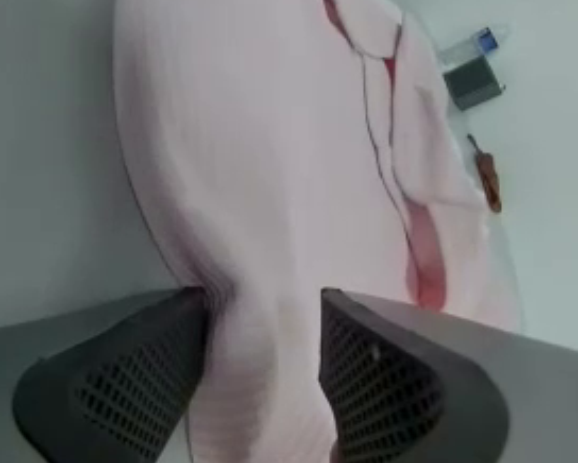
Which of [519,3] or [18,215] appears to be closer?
[18,215]

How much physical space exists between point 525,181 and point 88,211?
0.890 metres

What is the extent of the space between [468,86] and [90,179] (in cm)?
84.9

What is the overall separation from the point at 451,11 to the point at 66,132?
1042mm

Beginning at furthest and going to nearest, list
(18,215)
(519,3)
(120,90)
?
(519,3), (120,90), (18,215)

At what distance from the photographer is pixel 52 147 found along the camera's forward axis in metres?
0.078

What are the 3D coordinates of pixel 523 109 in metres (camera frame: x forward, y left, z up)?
(0.677, -0.593, 0.264)

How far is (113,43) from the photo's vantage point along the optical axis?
0.341ft

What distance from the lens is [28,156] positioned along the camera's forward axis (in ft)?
0.236

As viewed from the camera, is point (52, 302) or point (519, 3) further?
point (519, 3)

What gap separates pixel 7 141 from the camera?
67mm

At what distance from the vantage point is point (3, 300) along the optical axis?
7.0cm

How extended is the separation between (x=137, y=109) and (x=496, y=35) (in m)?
0.910

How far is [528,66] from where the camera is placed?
65.0 cm

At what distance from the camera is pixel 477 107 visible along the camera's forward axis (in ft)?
2.471

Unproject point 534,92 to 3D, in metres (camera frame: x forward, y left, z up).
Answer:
(0.652, -0.619, 0.299)

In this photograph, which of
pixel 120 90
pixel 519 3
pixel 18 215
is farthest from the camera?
pixel 519 3

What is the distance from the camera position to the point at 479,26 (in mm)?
704

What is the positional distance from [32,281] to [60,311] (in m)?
0.025

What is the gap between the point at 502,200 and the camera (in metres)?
0.743

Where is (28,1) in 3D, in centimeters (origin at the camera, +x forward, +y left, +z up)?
(7.0, 9.1, 7.4)

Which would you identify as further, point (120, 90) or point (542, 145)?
point (542, 145)

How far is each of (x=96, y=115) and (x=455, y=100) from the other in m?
0.837
